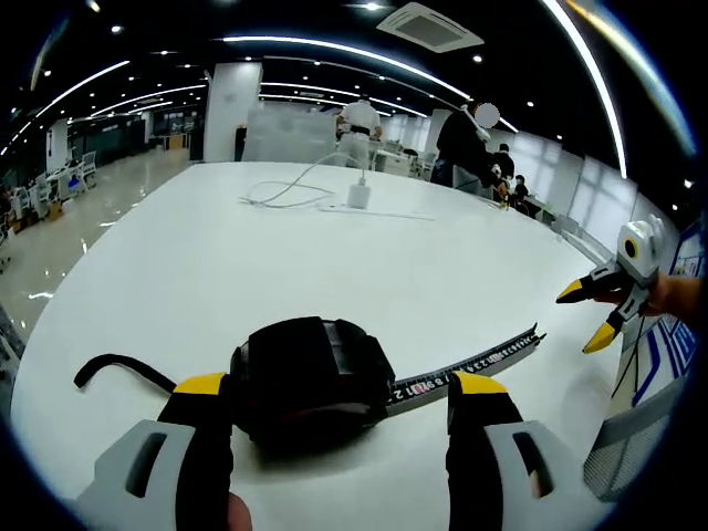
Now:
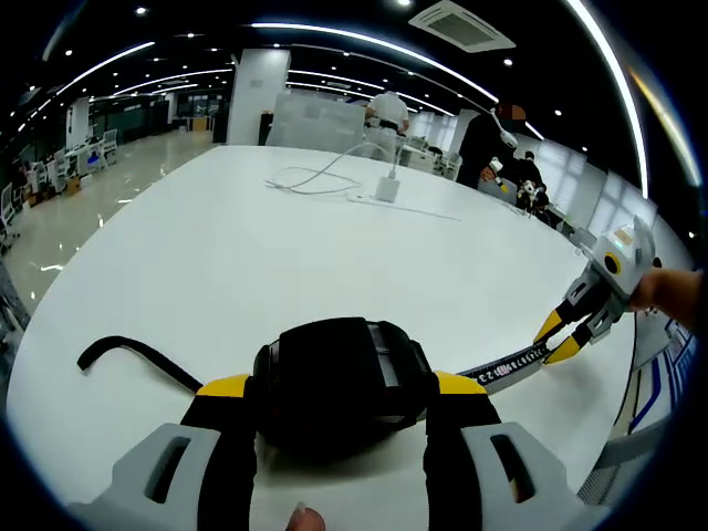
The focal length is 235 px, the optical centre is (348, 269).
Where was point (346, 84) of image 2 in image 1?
[319, 93]
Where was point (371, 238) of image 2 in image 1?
[342, 245]
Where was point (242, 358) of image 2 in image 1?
[224, 367]
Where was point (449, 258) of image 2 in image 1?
[422, 257]
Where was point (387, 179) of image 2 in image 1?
[358, 186]
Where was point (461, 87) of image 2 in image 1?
[433, 88]
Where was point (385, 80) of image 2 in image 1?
[357, 86]
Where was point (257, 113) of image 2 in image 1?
[231, 128]
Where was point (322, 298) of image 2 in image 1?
[296, 305]
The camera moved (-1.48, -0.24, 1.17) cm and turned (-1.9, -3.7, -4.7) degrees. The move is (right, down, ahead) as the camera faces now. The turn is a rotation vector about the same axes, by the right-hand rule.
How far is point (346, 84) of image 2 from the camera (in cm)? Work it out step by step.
Same point in image 1: (319, 93)
Lens distortion: too large to triangulate
Depth by eye ≈ 479.6 cm
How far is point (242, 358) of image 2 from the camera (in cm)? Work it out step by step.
Same point in image 1: (224, 367)
Lens distortion: too large to triangulate
Depth by eye ≈ 15.0 cm
